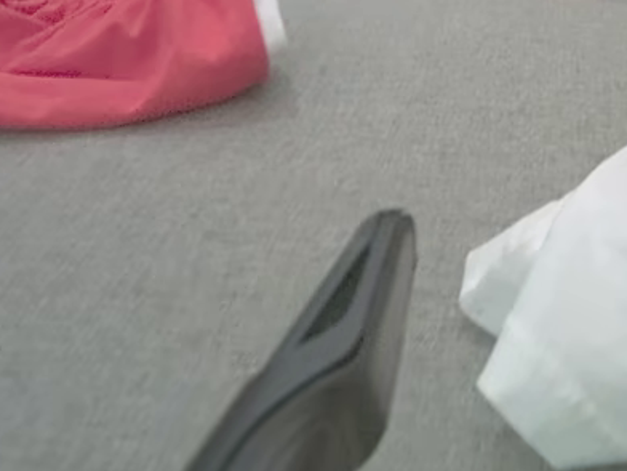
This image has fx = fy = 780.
Pixel 71,95 — depth (cm)? Return JSON.
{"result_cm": 29.6}
How far into the scene is pixel 127,436, counting from the camera (cm)? Return JSON.
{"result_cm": 19.3}
Tell me if pixel 327,414 is farther away than pixel 157,234. Return JSON.
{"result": false}
Judging from the image, how far is pixel 175,276 from pixel 186,237 (cm)? Return JSON.
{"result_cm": 1.5}
